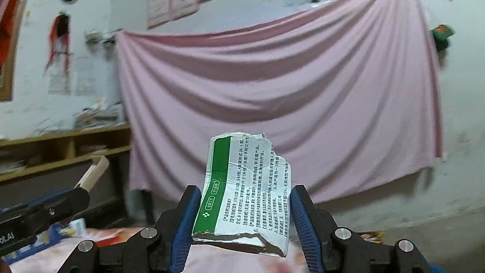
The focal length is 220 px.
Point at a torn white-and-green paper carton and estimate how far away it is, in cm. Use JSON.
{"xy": [243, 212], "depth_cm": 10.5}
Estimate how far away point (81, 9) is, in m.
1.108
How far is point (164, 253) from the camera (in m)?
0.069
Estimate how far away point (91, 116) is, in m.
1.070
